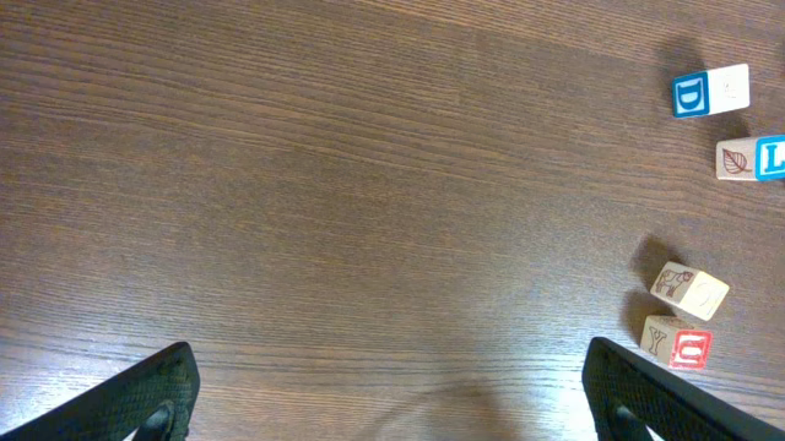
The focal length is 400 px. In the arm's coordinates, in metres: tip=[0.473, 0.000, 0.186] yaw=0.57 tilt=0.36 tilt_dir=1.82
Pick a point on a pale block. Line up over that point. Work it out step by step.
Pale block: at (751, 157)
Spot straight below the gripper: (360, 237)
Error right in the image ≈ 0.279 m
Error up in the image ≈ 0.061 m
Image right, in the arm's axes = (cos(yaw), sin(yaw)) = (cos(0.57), sin(0.57)) = (0.842, 0.540)
Image up, in the arm's axes = (-sin(yaw), cos(yaw)) = (-0.540, 0.842)
Move = error right × image right + error up × image up = 0.279 × (0.842, 0.540) + 0.061 × (-0.540, 0.842) = (0.202, 0.202) m
Goal = tip + move = (0.473, 0.000) + (0.202, 0.202) = (0.675, 0.202) m
Length of the move = √(0.202² + 0.202²) = 0.286 m
Lined up to begin with (within 0.02 m)? 0.286 ≥ 0.02, so no
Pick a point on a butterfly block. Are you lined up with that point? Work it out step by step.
Butterfly block: at (685, 288)
Spot straight below the gripper: (360, 237)
Error right in the image ≈ 0.239 m
Error up in the image ≈ -0.036 m
Image right, in the arm's axes = (cos(yaw), sin(yaw)) = (cos(0.57), sin(0.57)) = (0.842, 0.540)
Image up, in the arm's axes = (-sin(yaw), cos(yaw)) = (-0.540, 0.842)
Move = error right × image right + error up × image up = 0.239 × (0.842, 0.540) + (-0.036) × (-0.540, 0.842) = (0.221, 0.099) m
Goal = tip + move = (0.473, 0.000) + (0.221, 0.099) = (0.694, 0.099) m
Length of the move = √(0.221² + 0.099²) = 0.242 m
Lined up (within 0.02 m)? 0.242 ≥ 0.02, so no
